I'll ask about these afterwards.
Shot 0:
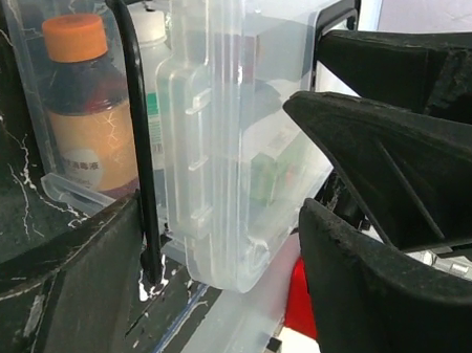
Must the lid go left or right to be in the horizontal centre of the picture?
Right.
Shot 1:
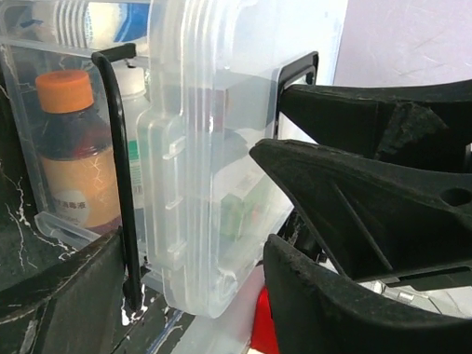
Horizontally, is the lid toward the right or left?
Left.
